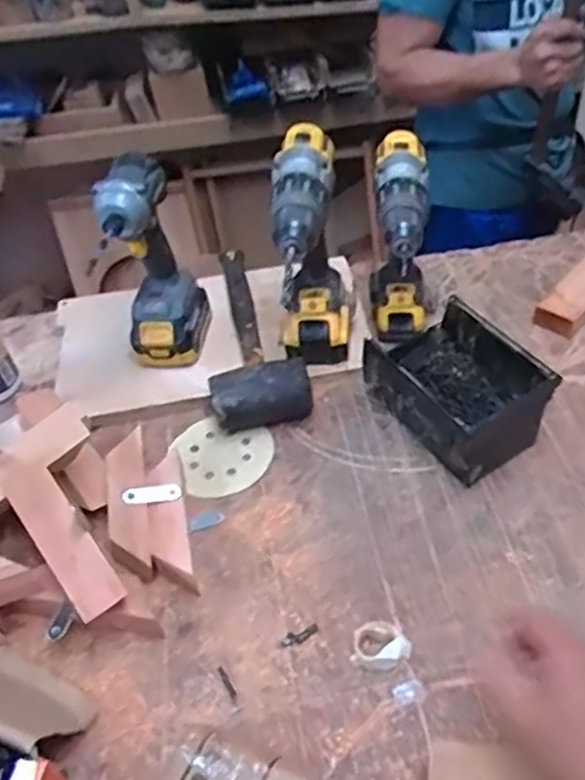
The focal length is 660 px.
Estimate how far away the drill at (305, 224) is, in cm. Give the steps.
Edges: (299, 122), (321, 365)
Physical span ≈ 28.3 cm
Span in pixels = √((321 − 299)² + (365 − 122)²) = 244 px
Depth = focal length × physical span ÷ span in pixels = 660 × 28.3 ÷ 244 = 76.5 cm
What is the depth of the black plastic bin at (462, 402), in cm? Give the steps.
Edges: (365, 340), (495, 470)
Physical span ≈ 21.4 cm
Span in pixels = √((495 − 365)² + (470 − 340)²) = 184 px
Depth = focal length × physical span ÷ span in pixels = 660 × 21.4 ÷ 184 = 76.8 cm
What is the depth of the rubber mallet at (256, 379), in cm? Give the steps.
Edges: (233, 250), (267, 427)
Physical span ≈ 23.9 cm
Span in pixels = √((267 − 233)² + (427 − 250)²) = 180 px
Depth = focal length × physical span ÷ span in pixels = 660 × 23.9 ÷ 180 = 87.6 cm
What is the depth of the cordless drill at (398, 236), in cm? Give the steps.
Edges: (402, 129), (396, 343)
Physical span ≈ 26.7 cm
Span in pixels = √((402 − 396)² + (343 − 129)²) = 214 px
Depth = focal length × physical span ÷ span in pixels = 660 × 26.7 ÷ 214 = 82.3 cm
